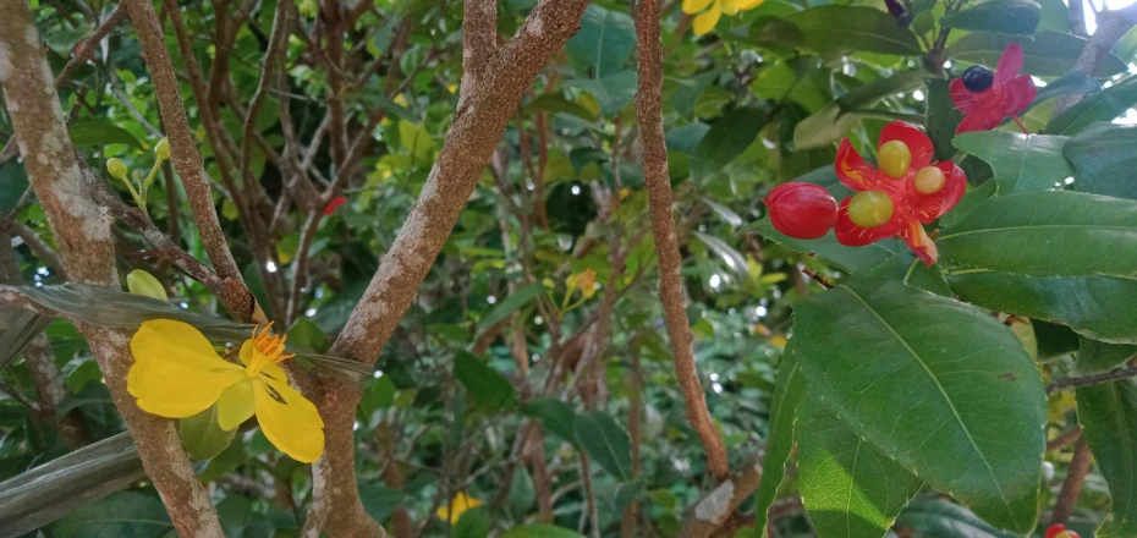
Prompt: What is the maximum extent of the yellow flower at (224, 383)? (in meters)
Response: 0.038 m

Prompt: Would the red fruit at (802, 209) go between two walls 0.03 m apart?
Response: yes

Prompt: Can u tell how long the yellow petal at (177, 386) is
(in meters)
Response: 0.021 m

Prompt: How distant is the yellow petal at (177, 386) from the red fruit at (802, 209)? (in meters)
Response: 0.131 m

